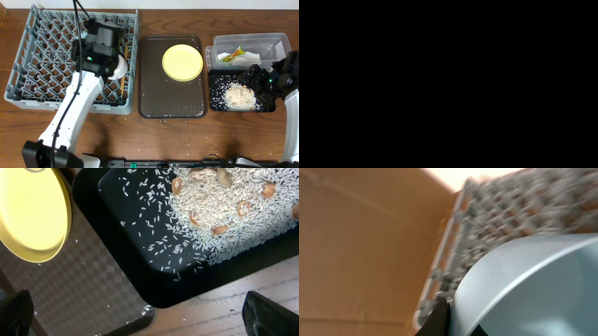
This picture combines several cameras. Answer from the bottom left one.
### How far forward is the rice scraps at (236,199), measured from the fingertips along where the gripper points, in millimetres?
139 millimetres

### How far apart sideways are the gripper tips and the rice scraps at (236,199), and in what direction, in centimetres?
10.2 centimetres right

